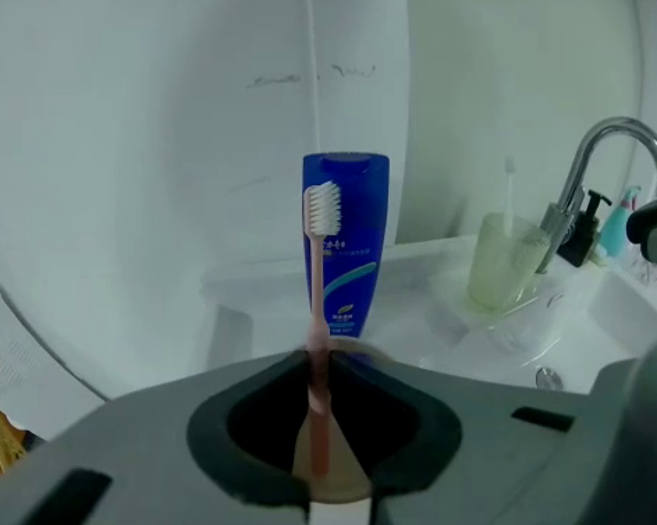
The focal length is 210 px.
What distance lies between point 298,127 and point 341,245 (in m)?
0.13

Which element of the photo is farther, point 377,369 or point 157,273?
point 157,273

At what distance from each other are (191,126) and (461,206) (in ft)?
1.62

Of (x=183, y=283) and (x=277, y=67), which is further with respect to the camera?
(x=183, y=283)

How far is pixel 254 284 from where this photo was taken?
230 millimetres

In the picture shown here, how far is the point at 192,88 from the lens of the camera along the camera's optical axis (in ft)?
0.44

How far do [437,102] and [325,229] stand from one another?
0.38 metres

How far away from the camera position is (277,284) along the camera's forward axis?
235 millimetres

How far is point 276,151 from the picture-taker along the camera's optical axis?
181mm

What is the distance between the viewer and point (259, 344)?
214 mm

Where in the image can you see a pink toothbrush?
[318, 298]

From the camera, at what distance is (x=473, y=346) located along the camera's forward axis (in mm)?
213

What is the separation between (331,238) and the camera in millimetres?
126

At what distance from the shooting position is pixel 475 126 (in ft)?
1.03

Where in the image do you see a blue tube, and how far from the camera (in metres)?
(350, 244), 0.129 metres

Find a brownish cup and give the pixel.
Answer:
(337, 482)

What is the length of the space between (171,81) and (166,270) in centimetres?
22.1

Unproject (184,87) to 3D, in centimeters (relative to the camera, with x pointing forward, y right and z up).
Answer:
(13.0, -13.1, 16.0)

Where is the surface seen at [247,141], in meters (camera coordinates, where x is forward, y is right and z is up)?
(0.171, -0.076, 0.114)

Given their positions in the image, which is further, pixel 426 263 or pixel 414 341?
pixel 426 263
